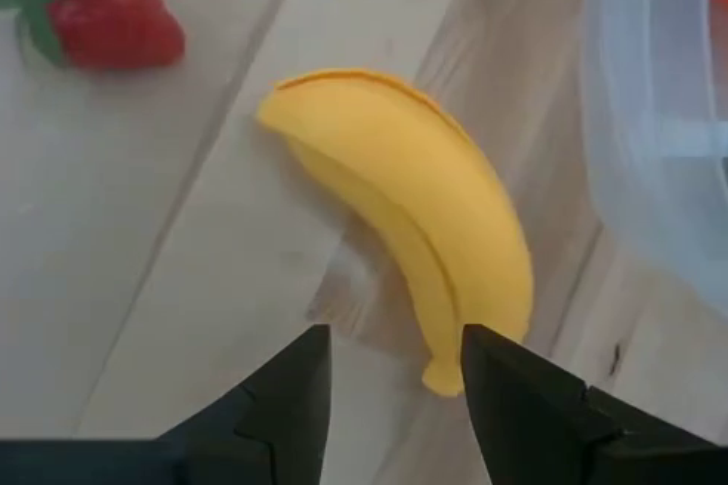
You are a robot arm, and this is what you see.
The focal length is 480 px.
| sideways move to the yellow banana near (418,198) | Right 0.5 centimeters |
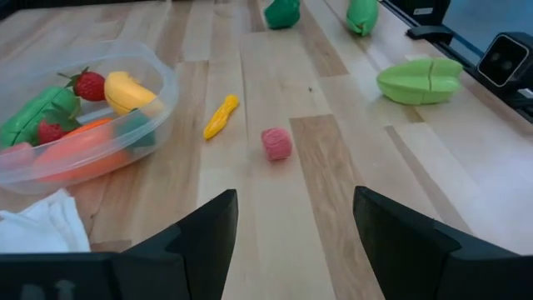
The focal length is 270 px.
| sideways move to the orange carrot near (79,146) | Left 15.1 centimeters |
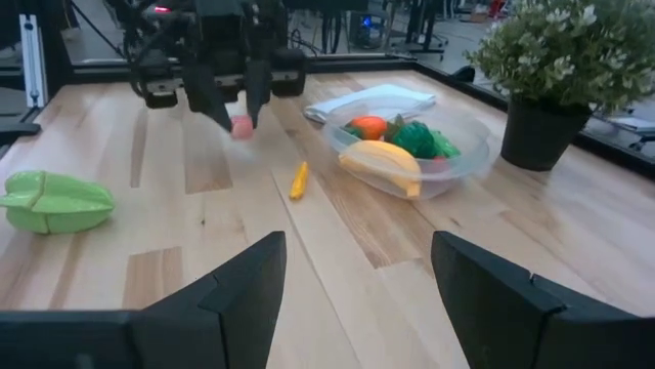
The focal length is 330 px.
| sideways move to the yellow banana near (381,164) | Right 4.0 centimeters |
